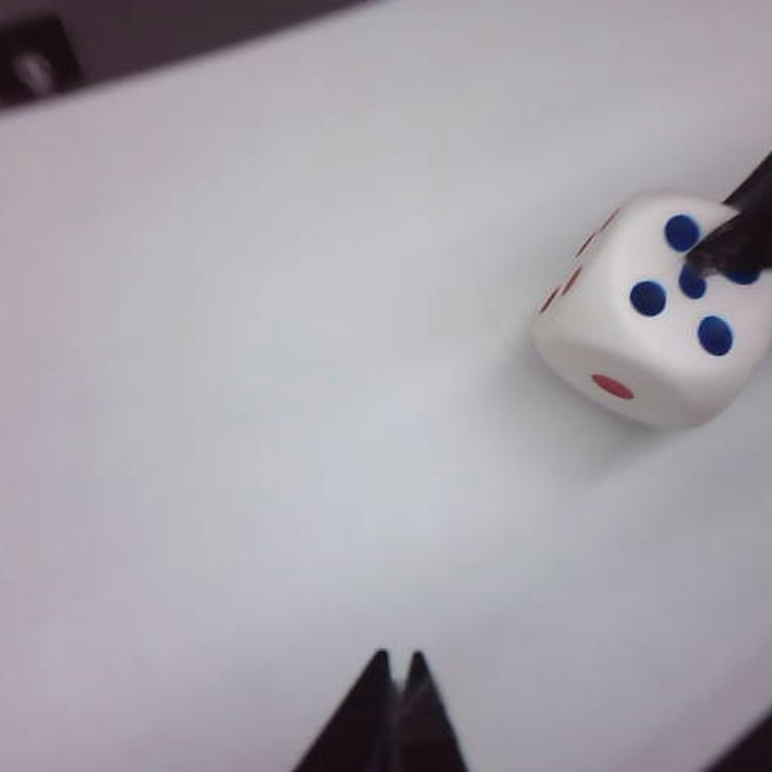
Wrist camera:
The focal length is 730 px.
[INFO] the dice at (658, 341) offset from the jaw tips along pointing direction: 19.9 cm
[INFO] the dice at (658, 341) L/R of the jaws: right
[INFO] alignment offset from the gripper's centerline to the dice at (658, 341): right: 8.3 cm / down: 4.5 cm
